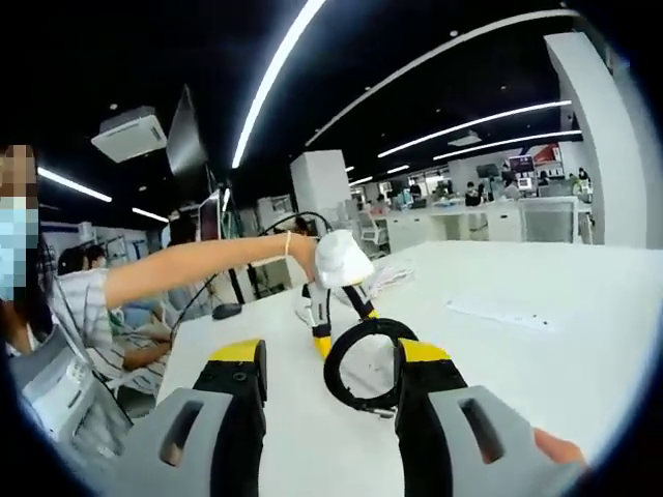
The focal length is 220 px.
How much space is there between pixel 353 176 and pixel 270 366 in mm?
5219

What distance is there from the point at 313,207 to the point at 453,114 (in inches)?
143.81

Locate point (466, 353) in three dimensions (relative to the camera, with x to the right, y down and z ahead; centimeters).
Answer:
(21.5, 16.4, 26.4)

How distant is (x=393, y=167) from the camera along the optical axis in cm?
486.0

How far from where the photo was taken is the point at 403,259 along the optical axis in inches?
35.10

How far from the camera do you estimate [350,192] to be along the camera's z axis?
4944mm

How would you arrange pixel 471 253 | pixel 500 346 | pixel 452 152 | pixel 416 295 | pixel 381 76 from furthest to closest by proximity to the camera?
pixel 452 152 → pixel 381 76 → pixel 471 253 → pixel 416 295 → pixel 500 346

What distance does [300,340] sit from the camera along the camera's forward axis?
1.407 ft

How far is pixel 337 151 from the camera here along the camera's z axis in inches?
191.70

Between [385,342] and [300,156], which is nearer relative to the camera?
[385,342]

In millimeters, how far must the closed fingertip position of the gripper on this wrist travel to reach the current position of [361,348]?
263

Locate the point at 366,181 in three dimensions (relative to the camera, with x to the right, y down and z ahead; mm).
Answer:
(887, -1605, 5043)

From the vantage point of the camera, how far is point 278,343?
0.430 m

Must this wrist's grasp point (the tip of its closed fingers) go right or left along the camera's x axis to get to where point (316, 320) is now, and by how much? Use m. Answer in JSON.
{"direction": "left", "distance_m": 0.028}

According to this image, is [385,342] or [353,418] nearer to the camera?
[353,418]

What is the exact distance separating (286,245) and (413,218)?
2.687m

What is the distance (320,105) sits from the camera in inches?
114.41

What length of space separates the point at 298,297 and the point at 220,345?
313 millimetres

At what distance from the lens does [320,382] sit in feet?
0.948

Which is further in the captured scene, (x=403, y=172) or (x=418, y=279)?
(x=403, y=172)

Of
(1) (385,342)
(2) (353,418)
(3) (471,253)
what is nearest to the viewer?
(2) (353,418)

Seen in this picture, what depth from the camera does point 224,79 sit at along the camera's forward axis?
5.695 ft

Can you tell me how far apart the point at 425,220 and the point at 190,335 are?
2.677 meters

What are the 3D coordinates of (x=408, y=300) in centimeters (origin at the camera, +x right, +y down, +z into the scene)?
(19.8, 13.1, 51.1)

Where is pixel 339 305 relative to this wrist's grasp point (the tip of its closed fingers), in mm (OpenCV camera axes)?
(15, 96, 435)

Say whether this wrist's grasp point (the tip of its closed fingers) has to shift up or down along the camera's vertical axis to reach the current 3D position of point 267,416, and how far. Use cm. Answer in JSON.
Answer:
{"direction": "down", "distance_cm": 17.3}

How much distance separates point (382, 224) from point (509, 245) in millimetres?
2658
